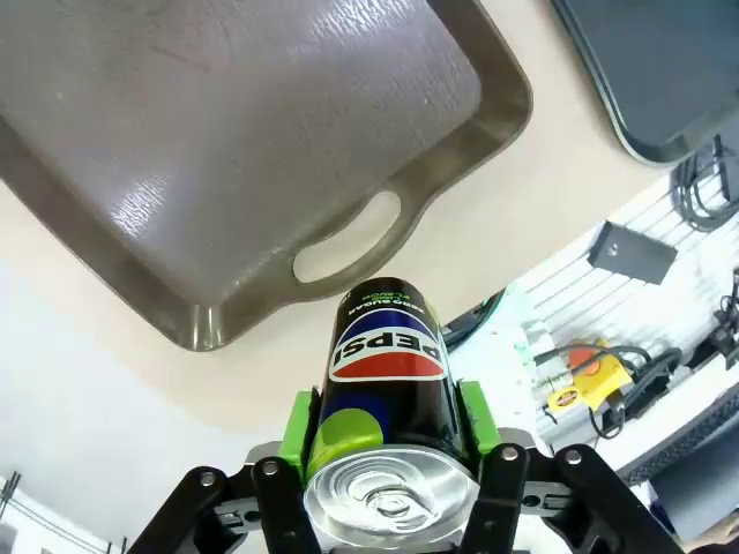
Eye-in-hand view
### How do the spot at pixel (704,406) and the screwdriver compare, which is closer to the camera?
not found

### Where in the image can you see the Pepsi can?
(387,346)

